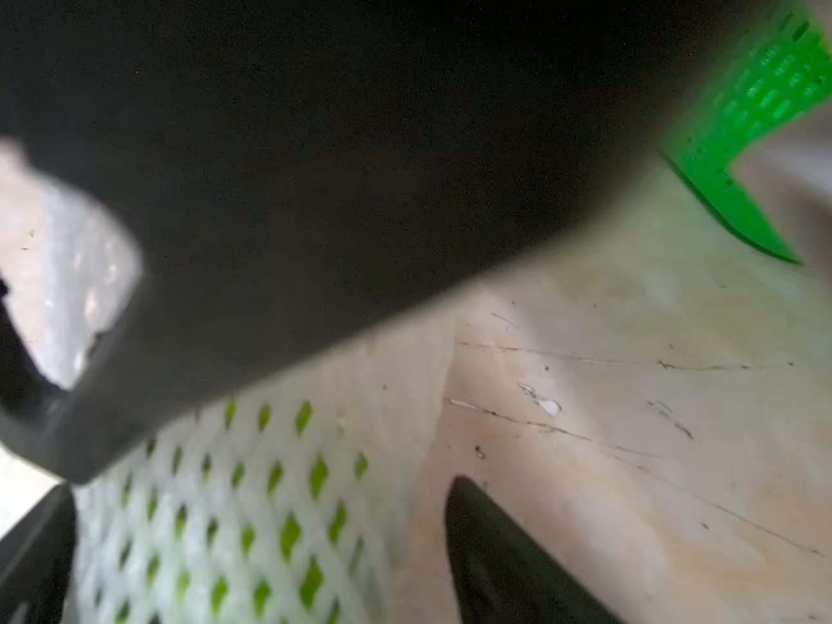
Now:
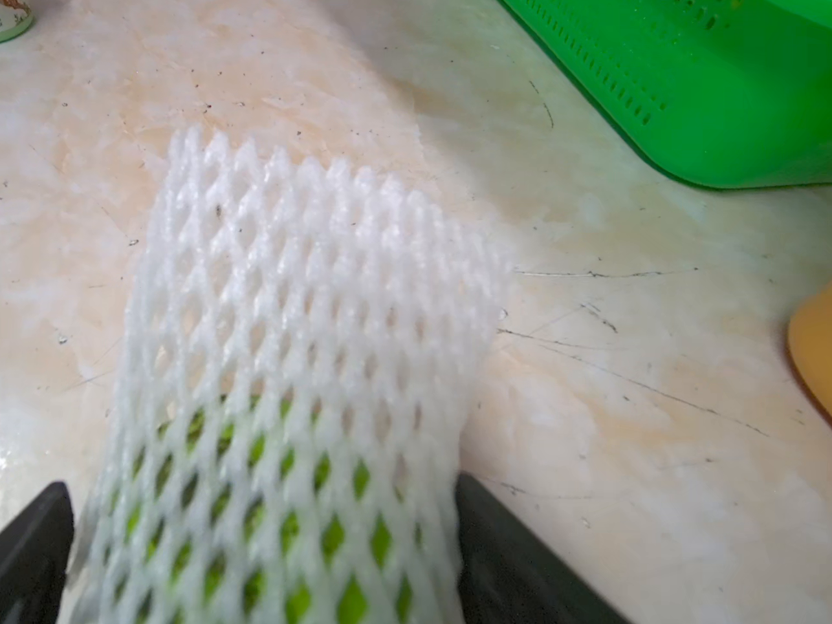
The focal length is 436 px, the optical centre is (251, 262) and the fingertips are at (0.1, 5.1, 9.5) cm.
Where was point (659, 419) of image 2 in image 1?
[747, 557]
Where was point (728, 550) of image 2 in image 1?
out of view
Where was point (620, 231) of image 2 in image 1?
[697, 313]
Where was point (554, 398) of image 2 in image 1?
[616, 518]
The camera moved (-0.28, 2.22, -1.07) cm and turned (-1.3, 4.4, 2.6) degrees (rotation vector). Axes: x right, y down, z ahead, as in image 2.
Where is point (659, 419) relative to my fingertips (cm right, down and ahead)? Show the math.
Match in image 1: (747, 557)
Lens distortion: small, but non-square pixels can throw off triangulation
Depth by eye ≈ 16.2 cm
Right of the camera ≈ 15.2 cm
Down from the camera ≈ 5.5 cm
Offset = (right, down, depth) − fingertips = (15.2, 5.5, 16.2) − (0.1, 5.1, 9.5) = (15.1, 0.4, 6.7) cm
Between the fingers? no
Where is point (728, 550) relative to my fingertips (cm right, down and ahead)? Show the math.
Match in image 1: out of view, so can't triangulate
Depth by eye ≈ 13.9 cm
Right of the camera ≈ 15.3 cm
Down from the camera ≈ 8.6 cm
Offset = (right, down, depth) − fingertips = (15.3, 8.6, 13.9) − (0.1, 5.1, 9.5) = (15.2, 3.5, 4.4) cm
Between the fingers? no
